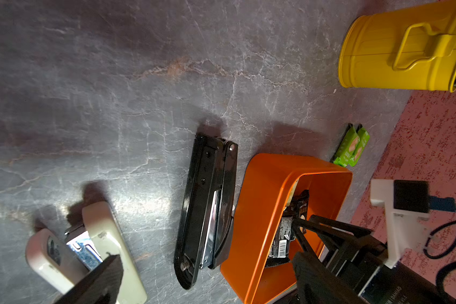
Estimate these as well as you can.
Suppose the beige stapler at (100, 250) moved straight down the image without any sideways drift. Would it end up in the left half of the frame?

yes

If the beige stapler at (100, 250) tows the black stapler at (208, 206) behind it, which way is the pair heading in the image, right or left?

left

